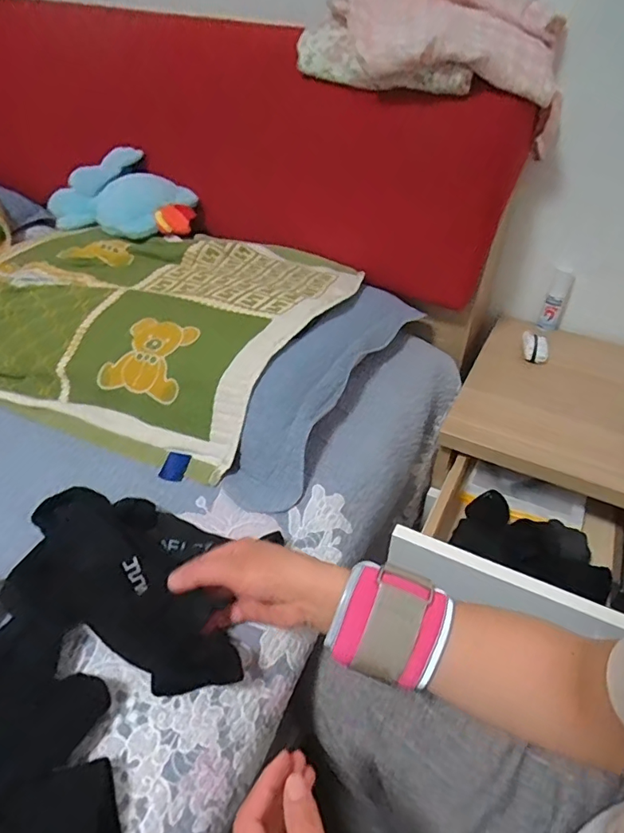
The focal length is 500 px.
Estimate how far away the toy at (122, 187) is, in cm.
86.1
